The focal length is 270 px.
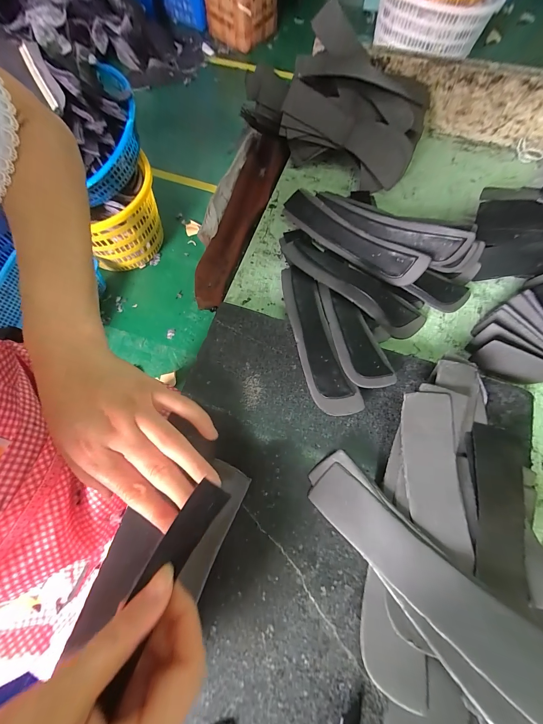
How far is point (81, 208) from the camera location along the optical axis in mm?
246

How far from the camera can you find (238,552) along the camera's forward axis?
0.202 m

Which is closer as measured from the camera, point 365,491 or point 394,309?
point 365,491

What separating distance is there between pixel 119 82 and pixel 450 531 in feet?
4.794

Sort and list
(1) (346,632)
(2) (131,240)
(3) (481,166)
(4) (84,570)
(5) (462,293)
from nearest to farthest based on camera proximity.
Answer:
(1) (346,632) < (5) (462,293) < (4) (84,570) < (3) (481,166) < (2) (131,240)

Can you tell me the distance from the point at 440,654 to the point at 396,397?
0.161 m

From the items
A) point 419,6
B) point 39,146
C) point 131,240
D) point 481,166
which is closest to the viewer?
point 39,146

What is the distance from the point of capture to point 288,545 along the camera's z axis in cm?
20.3

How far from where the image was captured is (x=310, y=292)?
11.07 inches

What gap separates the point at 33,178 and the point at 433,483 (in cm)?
40.0

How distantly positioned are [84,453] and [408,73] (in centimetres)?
55.0

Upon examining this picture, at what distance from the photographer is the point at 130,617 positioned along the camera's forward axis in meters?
0.139

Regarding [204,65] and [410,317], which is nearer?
[410,317]

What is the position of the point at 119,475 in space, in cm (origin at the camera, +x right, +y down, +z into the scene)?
(-10.8, 8.1, 18.9)

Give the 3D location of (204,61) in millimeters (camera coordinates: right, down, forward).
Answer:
(-412, -1848, 1643)

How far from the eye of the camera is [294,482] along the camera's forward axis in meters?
0.216

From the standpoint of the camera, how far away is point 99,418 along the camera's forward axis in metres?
0.192

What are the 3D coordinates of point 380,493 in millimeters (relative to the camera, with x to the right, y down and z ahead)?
(81, 98, 198)

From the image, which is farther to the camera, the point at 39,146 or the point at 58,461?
the point at 58,461

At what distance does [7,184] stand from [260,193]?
0.268 m

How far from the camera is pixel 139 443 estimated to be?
0.622ft

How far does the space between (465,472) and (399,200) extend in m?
0.329

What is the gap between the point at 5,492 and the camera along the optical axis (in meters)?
0.257
